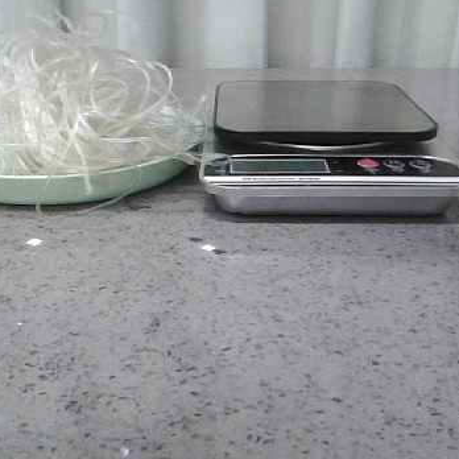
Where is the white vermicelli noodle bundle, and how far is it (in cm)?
(29, 102), 34.6 cm
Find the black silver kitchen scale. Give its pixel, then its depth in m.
(317, 147), 0.379 m
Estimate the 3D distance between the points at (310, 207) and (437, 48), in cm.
56.1
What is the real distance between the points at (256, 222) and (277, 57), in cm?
53.1
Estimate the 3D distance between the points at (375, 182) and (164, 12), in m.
0.528
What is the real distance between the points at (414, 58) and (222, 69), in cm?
24.5
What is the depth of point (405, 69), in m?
0.813
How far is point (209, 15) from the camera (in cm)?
76.8
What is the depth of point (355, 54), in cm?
75.5
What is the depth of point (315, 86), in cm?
83.1
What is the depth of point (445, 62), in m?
0.804
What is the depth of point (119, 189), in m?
0.363
